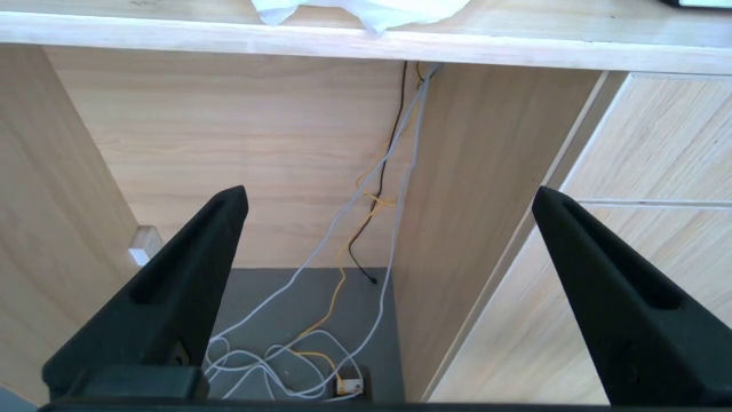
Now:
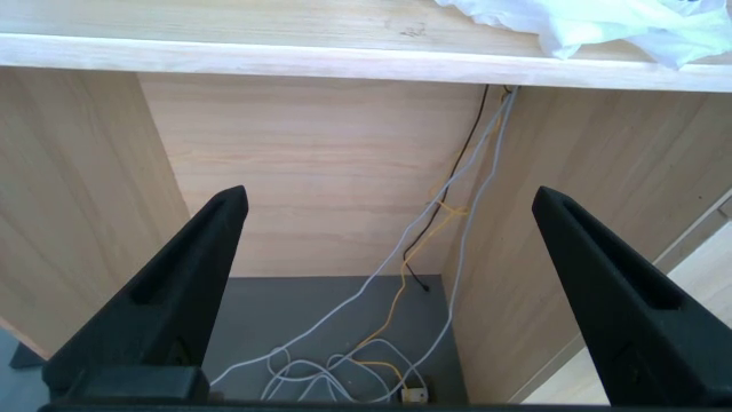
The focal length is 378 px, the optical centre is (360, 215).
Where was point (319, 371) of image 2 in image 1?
[256, 361]
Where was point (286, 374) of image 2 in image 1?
[223, 364]
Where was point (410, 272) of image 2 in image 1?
[355, 265]
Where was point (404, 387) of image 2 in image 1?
[337, 377]
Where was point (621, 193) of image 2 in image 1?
[490, 178]
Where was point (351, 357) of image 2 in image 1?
[290, 348]
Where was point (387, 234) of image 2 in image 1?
[328, 225]
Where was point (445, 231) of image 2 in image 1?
[387, 223]
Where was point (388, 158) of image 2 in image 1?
[317, 148]
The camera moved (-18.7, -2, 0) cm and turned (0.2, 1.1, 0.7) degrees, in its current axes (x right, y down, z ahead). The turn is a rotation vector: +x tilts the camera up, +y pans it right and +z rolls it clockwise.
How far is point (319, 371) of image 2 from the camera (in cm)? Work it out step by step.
Same point in image 1: (256, 361)
Lens distortion: small
With the camera's turn undone = (256, 361) rotated by (-0.2, -1.1, -0.7) degrees = (250, 365)
Shift in x = 250 − 319 = -69 px
Pixels from centre = 250 − 360 = -110 px
Depth = (focal length × move right − pixels from centre × move ahead) / shift = (378 × (-18.7) − (-110) × 0) / (-69) = (-7068.6 − 0) / (-69) = -7068.6 / (-69) = 102.4 cm
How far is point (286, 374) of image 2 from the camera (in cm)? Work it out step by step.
Same point in image 1: (223, 364)
Lens distortion: small
With the camera's turn undone = (223, 364) rotated by (-0.2, -1.1, -0.7) degrees = (216, 368)
Shift in x = 216 − 286 = -70 px
Pixels from centre = 216 − 360 = -144 px
Depth = (focal length × move right − pixels from centre × move ahead) / shift = (378 × (-18.7) − (-144) × 0) / (-70) = (-7068.6 − 0) / (-70) = -7068.6 / (-70) = 101.0 cm
